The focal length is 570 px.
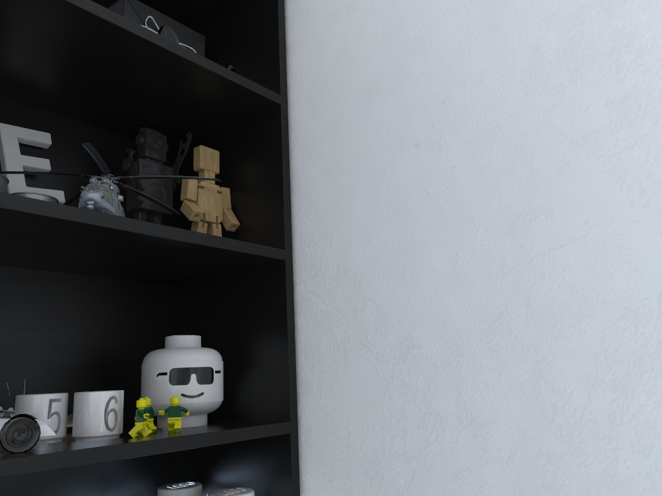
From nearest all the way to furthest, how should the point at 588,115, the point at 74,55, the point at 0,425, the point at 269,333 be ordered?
the point at 0,425 < the point at 588,115 < the point at 74,55 < the point at 269,333

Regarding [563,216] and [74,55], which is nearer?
[563,216]

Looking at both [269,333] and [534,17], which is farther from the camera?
[269,333]

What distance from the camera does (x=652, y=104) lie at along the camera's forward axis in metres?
0.71

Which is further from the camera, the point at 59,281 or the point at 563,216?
the point at 59,281

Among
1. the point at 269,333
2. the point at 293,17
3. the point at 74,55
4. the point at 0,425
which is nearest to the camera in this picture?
the point at 0,425

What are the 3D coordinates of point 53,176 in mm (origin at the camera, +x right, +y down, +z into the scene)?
(-518, -142, 1072)

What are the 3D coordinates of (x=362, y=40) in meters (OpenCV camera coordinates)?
(0.06, -0.38, 1.03)

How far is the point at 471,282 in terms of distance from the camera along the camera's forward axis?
2.73 ft

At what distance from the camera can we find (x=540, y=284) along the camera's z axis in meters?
0.77

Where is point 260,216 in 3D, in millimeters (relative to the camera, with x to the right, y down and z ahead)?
(-135, -69, 1096)

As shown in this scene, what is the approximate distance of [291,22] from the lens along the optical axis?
1.15m

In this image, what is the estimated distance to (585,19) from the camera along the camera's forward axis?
781 millimetres

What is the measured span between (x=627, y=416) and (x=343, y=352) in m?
0.43

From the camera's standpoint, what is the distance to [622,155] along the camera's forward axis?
0.73m

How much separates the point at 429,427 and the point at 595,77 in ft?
1.77

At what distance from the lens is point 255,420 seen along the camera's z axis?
40.6 inches

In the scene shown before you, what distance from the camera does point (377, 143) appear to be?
98cm

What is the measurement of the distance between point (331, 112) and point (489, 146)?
1.08 ft

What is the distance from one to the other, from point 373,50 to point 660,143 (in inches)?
19.8

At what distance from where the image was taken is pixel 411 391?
87cm

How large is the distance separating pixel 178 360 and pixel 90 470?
0.29 metres

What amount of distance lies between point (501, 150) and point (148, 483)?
0.90m
